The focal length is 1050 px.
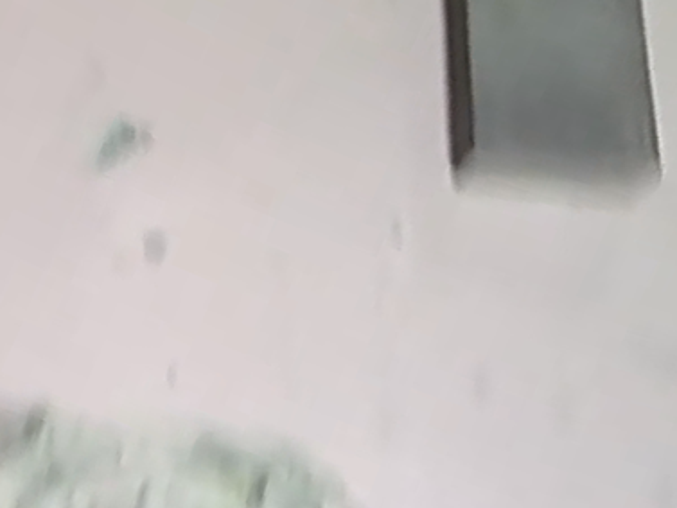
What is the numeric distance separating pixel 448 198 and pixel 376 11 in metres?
0.09

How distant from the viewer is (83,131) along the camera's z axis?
15.50 inches

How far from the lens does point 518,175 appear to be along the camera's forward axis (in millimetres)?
408

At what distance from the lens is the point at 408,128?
16.61 inches

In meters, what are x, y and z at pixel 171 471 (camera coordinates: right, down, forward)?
(-0.053, 0.069, 0.328)

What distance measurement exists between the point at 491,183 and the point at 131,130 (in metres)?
0.14

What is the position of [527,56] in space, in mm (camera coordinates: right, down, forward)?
(69, -73, 409)

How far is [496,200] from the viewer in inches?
16.16

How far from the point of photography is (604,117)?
40.9 centimetres

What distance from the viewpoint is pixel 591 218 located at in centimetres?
40.7

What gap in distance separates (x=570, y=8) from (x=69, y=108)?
19.5 cm

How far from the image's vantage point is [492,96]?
15.97 inches

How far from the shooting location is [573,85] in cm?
40.9

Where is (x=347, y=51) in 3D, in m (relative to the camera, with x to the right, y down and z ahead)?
(0.003, -0.082, 0.434)

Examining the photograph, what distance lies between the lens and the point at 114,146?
39.2cm
